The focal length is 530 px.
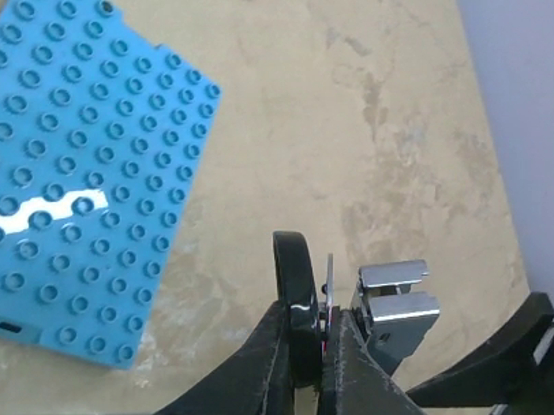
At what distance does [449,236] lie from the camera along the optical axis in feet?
1.975

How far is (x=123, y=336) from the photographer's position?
0.953 feet

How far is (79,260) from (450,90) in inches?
21.09

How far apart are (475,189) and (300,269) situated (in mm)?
608

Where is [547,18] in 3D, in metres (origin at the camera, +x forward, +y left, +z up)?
(0.686, -0.365, 0.257)

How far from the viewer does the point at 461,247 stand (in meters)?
0.617

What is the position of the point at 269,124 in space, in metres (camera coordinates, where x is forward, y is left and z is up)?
(0.425, 0.005, 0.065)

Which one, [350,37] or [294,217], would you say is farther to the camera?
[350,37]

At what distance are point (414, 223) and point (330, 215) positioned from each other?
13.7cm

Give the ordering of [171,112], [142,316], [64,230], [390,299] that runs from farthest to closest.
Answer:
[171,112]
[142,316]
[64,230]
[390,299]

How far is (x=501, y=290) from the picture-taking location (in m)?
0.679

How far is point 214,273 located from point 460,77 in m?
0.495

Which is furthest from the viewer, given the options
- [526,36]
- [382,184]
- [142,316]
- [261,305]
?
[526,36]

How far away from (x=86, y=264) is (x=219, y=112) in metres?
0.154

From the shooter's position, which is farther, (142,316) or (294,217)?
(294,217)

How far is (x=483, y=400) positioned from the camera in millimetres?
352

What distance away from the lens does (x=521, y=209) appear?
30.10 inches

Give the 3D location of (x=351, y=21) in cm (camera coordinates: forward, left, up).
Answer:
(53.3, -7.5, 18.6)

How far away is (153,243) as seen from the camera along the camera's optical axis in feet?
1.023

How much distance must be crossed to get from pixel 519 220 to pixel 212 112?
1.928 ft

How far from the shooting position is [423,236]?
0.559 m

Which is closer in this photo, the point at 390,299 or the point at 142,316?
the point at 390,299

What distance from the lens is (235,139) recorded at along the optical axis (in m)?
0.398
